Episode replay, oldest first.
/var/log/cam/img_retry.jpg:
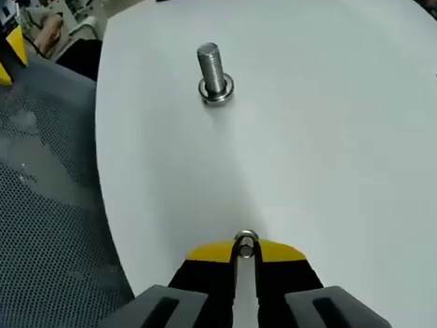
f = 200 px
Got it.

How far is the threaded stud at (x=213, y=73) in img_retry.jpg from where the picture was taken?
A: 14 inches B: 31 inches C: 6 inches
C
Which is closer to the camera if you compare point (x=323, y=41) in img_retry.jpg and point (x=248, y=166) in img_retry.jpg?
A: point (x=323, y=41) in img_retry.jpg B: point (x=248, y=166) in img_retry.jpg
B
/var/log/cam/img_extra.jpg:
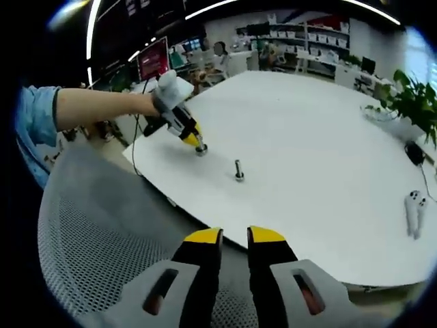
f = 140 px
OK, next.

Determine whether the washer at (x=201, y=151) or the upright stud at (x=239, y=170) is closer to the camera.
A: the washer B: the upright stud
B
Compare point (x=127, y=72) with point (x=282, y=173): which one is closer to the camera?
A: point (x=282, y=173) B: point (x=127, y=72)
A
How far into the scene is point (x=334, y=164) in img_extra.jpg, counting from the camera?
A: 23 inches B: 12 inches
B
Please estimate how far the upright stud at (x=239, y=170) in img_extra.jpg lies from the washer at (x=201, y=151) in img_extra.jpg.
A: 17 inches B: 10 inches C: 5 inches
C
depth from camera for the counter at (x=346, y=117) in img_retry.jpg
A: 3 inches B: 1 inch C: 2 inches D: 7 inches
D
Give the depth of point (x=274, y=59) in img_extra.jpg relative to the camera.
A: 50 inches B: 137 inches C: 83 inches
B
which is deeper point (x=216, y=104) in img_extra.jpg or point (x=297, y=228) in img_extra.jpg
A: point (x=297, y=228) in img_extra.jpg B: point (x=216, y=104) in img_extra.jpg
B
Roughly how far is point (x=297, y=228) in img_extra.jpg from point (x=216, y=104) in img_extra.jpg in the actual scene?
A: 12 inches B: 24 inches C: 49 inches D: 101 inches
B
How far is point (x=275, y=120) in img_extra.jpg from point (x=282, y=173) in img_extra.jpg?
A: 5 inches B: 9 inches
B
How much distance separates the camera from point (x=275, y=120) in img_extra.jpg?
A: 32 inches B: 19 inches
B
